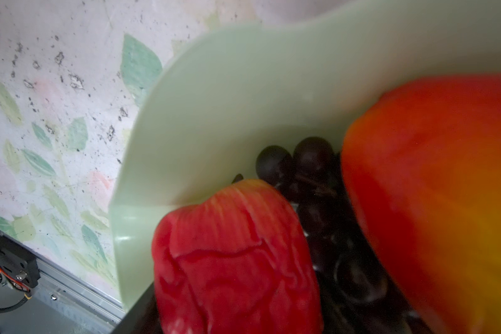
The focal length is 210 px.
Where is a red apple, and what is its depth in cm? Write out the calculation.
Position in the image: (231, 257)
Edges: (154, 271), (310, 257)
Size in pixels = √((310 - 154)² + (271 - 257)²) = 157 px
True size ≈ 5.1 cm
Distance = focal length × true size / size in pixels = 210 × 5.1 / 157 = 6.8 cm
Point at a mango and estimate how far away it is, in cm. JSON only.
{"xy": [450, 207], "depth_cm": 4.1}
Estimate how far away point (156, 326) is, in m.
0.07
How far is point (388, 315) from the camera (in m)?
0.08
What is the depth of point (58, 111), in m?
0.16
